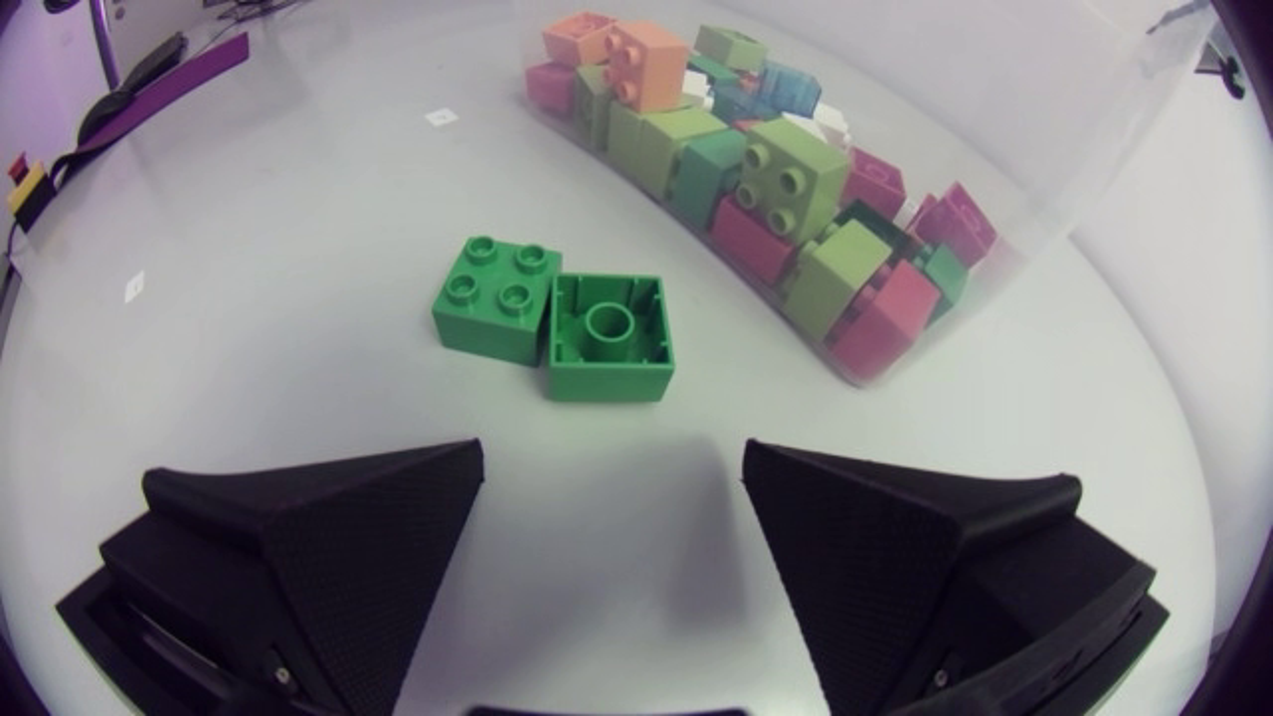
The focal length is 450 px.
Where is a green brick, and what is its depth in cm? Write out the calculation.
Position in the image: (492, 297)
Opposite edges: (481, 355), (506, 244)
Size in the image = sqrt((506 - 481)^2 + (355 - 244)^2) = 114 px
Actual size: about 3.5 cm
Distance from the camera = focal length * actual size / size in the image = 450 * 3.5 / 114 = 13.8 cm
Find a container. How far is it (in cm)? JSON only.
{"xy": [878, 140], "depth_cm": 9.1}
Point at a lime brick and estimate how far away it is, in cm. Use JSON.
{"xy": [838, 265], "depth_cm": 12.5}
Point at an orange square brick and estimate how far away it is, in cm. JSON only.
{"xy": [647, 50], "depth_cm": 13.7}
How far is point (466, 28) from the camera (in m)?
0.321
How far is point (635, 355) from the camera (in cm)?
13.0
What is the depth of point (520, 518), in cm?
10.9
